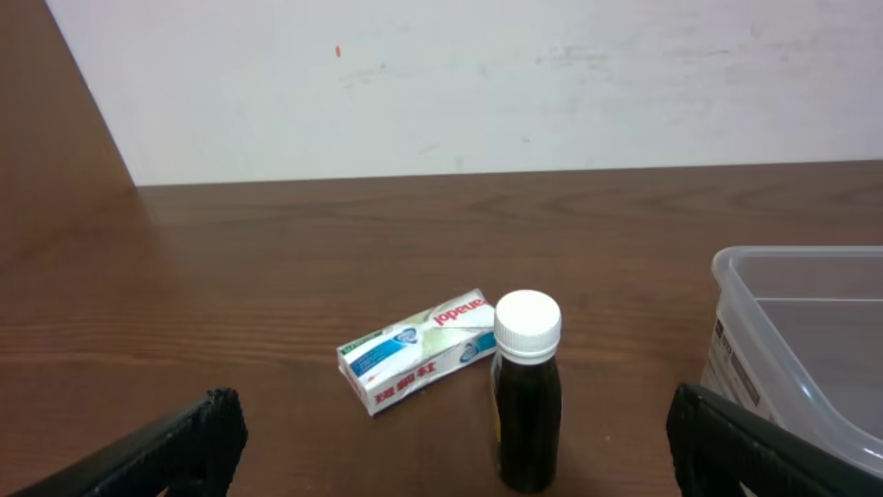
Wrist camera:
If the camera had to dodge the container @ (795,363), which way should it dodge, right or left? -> left
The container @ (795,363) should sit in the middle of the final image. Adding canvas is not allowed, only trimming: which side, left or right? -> left
